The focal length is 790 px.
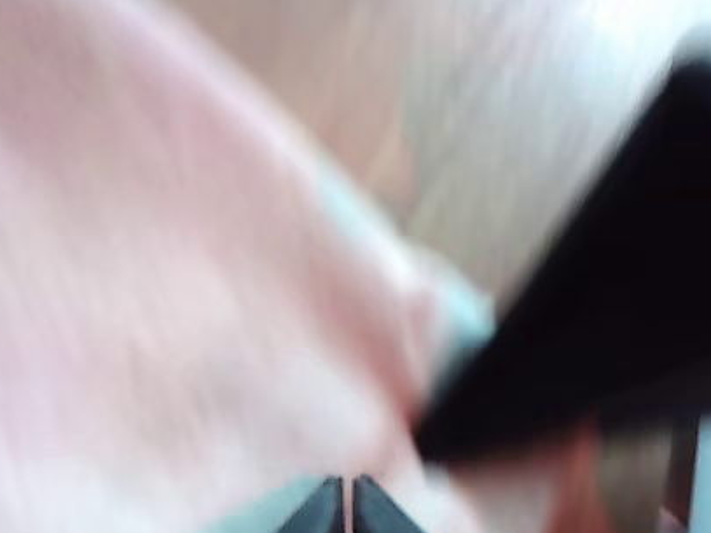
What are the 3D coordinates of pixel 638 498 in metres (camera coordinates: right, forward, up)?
(0.069, 0.194, -0.057)

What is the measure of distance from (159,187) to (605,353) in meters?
0.09

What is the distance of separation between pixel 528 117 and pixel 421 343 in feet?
0.35

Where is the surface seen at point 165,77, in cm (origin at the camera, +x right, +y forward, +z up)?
(-4.0, 16.7, 3.9)

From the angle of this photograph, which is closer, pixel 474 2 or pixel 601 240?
pixel 601 240

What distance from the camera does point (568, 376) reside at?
140 mm

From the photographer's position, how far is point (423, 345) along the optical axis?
169 millimetres

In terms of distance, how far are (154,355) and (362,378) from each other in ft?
0.14

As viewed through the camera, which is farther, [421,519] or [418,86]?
[418,86]

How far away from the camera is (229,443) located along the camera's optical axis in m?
0.13

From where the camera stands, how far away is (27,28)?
155 millimetres

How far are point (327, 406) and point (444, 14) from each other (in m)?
0.15

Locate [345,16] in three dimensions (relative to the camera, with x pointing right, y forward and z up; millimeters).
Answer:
(-3, 221, 67)

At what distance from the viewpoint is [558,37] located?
0.28 m

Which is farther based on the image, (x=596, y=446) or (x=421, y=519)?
(x=596, y=446)

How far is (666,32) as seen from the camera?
1.080 feet

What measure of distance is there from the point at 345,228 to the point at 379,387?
1.42 inches

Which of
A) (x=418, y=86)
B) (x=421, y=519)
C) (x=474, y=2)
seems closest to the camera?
(x=421, y=519)

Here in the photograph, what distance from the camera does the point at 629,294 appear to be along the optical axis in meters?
0.14

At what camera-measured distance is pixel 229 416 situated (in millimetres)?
136

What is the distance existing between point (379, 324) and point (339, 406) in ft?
0.07

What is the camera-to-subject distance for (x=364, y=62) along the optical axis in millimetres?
217

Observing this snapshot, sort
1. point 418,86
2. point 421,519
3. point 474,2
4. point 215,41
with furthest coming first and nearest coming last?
point 474,2 → point 418,86 → point 215,41 → point 421,519
